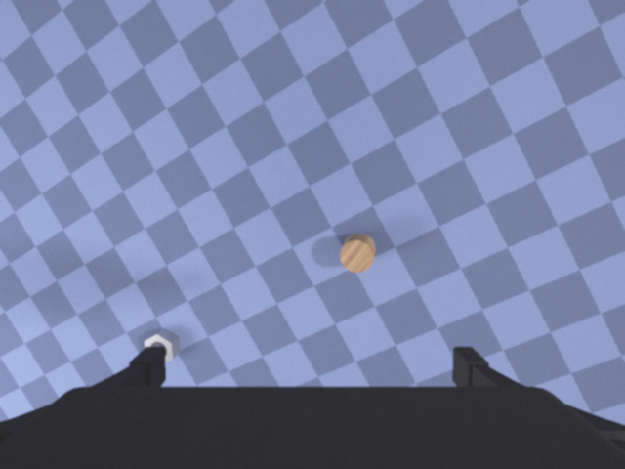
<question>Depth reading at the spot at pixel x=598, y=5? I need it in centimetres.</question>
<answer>About 27.0 cm from the camera.</answer>
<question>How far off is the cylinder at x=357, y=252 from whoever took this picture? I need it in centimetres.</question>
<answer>30.7 cm from the camera.</answer>
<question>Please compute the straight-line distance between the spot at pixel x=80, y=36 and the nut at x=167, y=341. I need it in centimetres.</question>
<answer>Straight line: 25.7 cm.</answer>
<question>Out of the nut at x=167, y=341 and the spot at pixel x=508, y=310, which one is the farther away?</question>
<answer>The nut at x=167, y=341 is more distant.</answer>
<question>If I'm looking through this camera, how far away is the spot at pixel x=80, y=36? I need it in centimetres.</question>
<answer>Its depth is about 34.1 cm.</answer>
